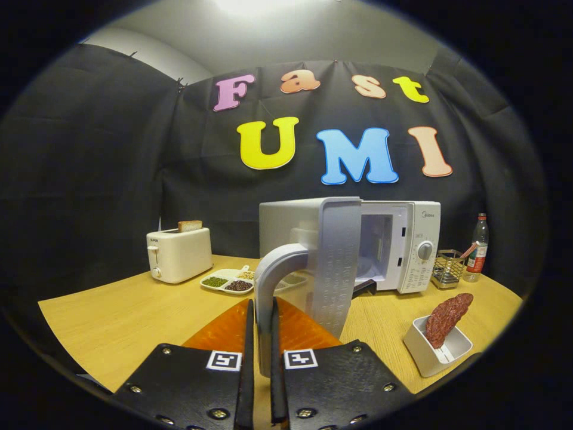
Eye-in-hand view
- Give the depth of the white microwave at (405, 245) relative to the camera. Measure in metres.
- Roughly 0.384 m.
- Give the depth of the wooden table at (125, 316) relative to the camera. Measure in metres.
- Roughly 0.266 m.
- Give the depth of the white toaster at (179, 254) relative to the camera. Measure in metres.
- Roughly 0.479 m.
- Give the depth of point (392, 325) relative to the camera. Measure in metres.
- Roughly 0.269 m.
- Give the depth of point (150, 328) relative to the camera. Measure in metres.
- Roughly 0.254 m.
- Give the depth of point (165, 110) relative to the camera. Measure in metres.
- Roughly 0.893 m.
